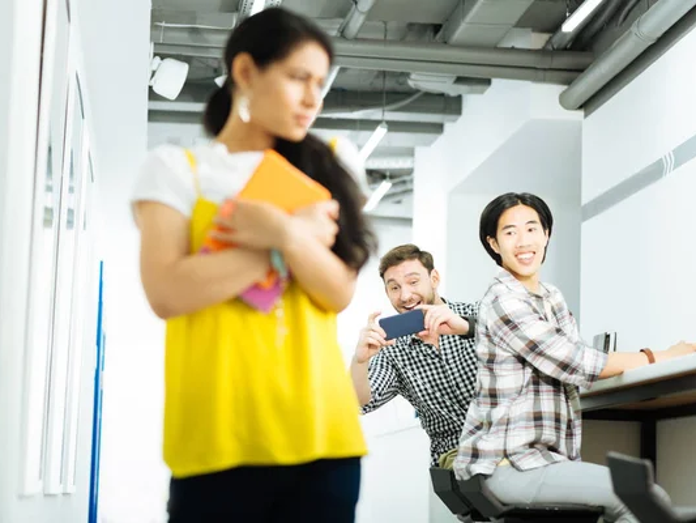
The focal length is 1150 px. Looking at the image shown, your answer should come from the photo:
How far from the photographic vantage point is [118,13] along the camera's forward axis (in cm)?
499

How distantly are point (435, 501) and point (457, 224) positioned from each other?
2513mm

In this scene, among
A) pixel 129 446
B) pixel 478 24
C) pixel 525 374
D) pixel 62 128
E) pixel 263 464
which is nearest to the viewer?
pixel 263 464

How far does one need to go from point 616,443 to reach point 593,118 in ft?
14.1

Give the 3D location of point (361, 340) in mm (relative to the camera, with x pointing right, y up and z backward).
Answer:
(32, -194, -2838)

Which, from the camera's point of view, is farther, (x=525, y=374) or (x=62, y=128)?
(x=62, y=128)

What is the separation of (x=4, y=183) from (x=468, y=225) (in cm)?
835

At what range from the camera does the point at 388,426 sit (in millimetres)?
11604

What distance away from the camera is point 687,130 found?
22.0 ft

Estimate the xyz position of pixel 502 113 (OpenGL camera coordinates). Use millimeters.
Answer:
(1208, 1162, -9061)

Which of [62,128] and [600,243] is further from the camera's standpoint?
[600,243]

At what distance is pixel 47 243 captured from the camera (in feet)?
10.1

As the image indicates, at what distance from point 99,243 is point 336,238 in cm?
495

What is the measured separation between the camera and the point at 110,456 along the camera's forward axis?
18.4 ft

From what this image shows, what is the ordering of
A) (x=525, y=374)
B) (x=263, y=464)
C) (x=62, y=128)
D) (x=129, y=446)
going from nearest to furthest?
(x=263, y=464) → (x=525, y=374) → (x=62, y=128) → (x=129, y=446)

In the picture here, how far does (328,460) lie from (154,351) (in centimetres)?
431

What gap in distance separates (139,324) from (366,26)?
4337mm

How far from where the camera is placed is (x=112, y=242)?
6.06 meters

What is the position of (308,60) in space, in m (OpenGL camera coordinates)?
(-0.05, 0.26, -1.52)

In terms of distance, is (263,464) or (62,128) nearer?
(263,464)

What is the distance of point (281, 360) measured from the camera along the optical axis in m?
1.46

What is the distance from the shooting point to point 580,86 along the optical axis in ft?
26.4

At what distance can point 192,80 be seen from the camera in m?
10.2
